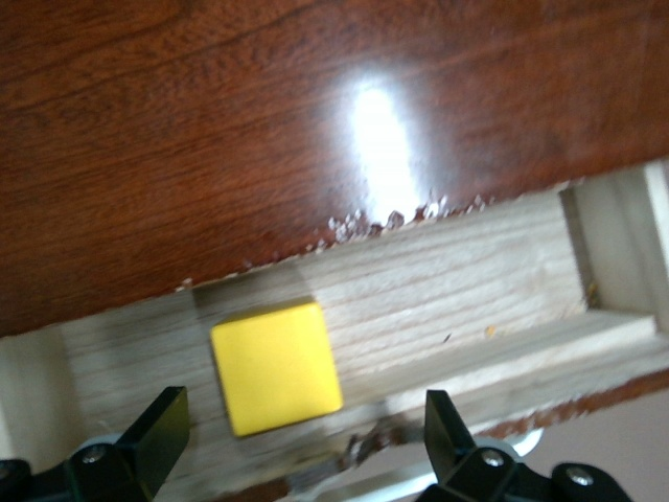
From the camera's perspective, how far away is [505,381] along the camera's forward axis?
201 mm

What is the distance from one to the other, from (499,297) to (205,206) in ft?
0.591

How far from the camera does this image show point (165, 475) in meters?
0.130

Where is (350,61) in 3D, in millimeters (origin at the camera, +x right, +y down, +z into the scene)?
(5, -71, 149)

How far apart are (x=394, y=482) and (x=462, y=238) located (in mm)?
138

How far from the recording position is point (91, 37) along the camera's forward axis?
0.141m

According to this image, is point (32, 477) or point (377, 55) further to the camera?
point (377, 55)

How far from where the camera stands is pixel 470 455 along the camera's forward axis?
0.349ft

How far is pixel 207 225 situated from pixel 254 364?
0.232ft

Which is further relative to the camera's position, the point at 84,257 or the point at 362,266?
the point at 362,266

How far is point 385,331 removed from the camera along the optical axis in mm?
235

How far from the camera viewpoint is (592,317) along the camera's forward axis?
0.773 feet

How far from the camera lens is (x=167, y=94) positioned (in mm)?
143

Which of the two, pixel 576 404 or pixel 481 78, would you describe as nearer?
pixel 481 78

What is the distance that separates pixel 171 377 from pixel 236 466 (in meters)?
0.070

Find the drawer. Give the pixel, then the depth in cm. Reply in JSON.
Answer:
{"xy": [470, 282], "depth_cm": 24.1}

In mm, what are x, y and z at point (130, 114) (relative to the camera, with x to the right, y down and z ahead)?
(-73, -49, 141)

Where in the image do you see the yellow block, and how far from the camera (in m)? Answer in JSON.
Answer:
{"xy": [274, 366], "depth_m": 0.180}

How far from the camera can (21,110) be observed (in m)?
0.139
